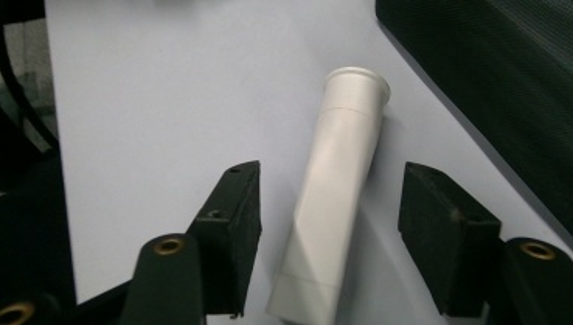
What's the distance to pixel (347, 122) from the camera position in m?
Roughly 0.118 m
Please compare the white tube and pixel (107, 73) and say which is nearer to the camera.
The white tube
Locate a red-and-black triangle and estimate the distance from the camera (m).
I can't see the red-and-black triangle here.
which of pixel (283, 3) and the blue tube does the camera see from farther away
I can't find the blue tube in this picture.
